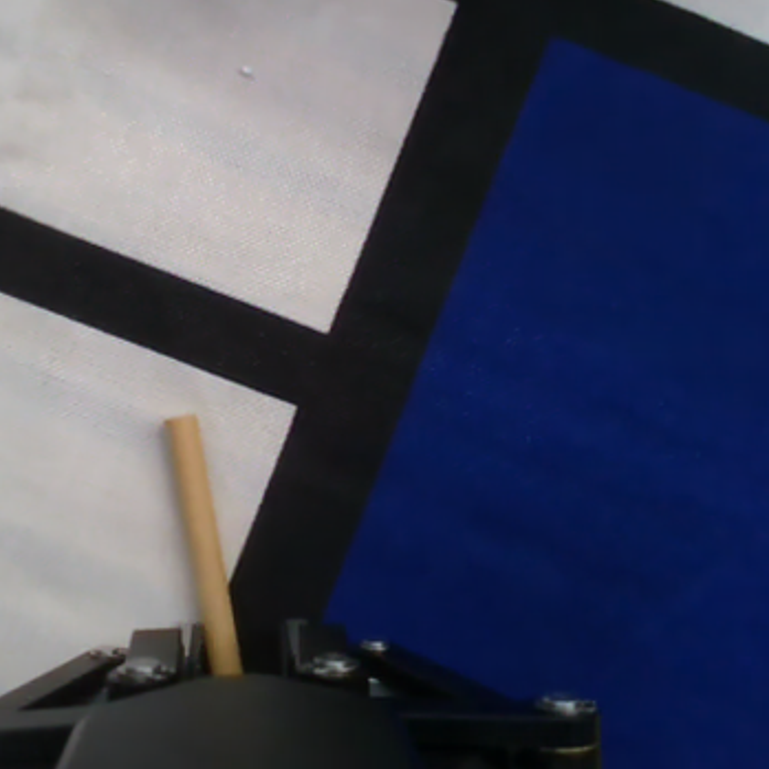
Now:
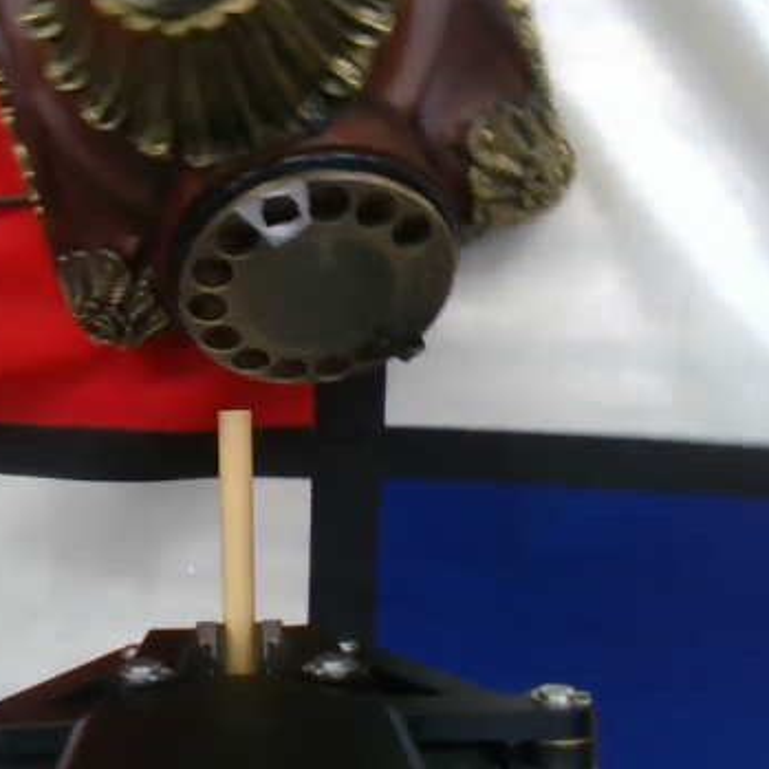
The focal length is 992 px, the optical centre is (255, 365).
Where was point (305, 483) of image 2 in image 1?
[447, 3]
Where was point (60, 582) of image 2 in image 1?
[51, 18]
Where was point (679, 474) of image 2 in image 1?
out of view
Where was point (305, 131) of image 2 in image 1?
out of view
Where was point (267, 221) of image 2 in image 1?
out of view
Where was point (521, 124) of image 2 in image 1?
out of view
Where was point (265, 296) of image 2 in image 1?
out of view
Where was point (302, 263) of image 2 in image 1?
out of view
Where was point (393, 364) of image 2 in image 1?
out of view
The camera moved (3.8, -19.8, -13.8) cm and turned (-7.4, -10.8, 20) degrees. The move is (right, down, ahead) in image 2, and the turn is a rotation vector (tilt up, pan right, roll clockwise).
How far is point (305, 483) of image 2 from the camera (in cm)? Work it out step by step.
In image 1: (447, 3)
Lens distortion: small
Corrected for the turn = (447, 3) rotated by (7.4, 10.8, -20) degrees = (488, -253)
Shift in y = -253 - 483 = -736 px
Pixels from centre = -253 - 365 = -618 px
Depth = (focal length * move down - pixels from centre * move ahead) / shift = (992 * (-19.8) - (-618) * (-13.8)) / (-736) = (-19641.6 - 8528.4) / (-736) = -28170 / (-736) = 38.3 cm
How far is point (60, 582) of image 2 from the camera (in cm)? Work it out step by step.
In image 1: (51, 18)
Lens distortion: small
Corrected for the turn = (51, 18) rotated by (7.4, 10.8, -20) degrees = (102, -55)
Shift in y = -55 - 582 = -637 px
Pixels from centre = -55 - 365 = -420 px
Depth = (focal length * move down - pixels from centre * move ahead) / shift = (992 * (-19.8) - (-420) * (-13.8)) / (-637) = (-19641.6 - 5796) / (-637) = -25437.6 / (-637) = 39.9 cm
